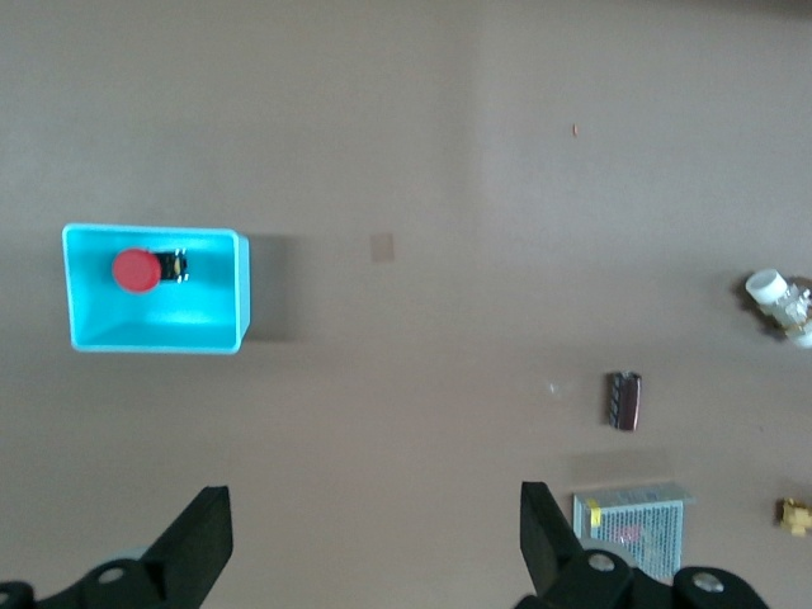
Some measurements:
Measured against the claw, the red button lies left.
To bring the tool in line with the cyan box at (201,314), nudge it left.
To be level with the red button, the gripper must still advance 25.4 centimeters.
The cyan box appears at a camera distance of 50.2 centimeters.
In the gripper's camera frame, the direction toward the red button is up.
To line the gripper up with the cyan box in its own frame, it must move 2.8 centimeters up.
